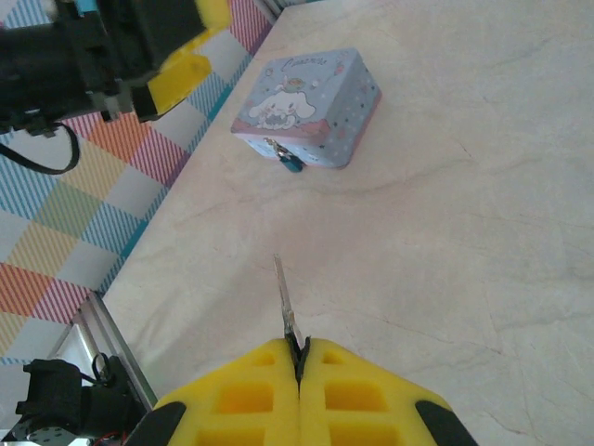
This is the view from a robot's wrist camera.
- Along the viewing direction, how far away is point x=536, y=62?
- 367 mm
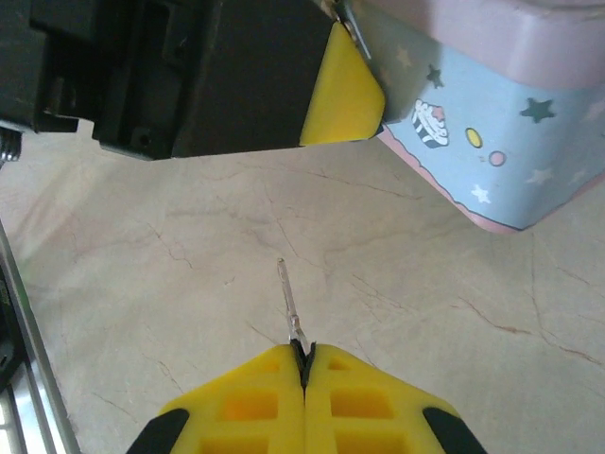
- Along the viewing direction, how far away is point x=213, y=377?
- 221 mm
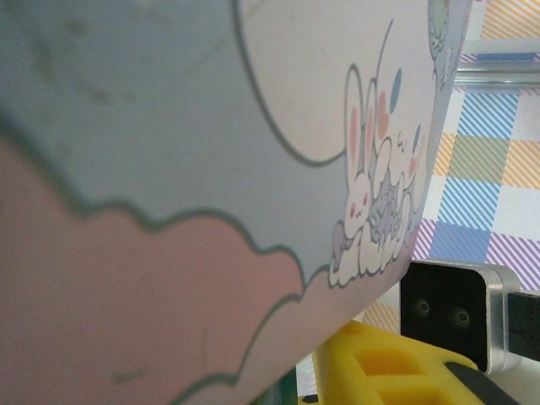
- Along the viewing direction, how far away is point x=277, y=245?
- 55 mm
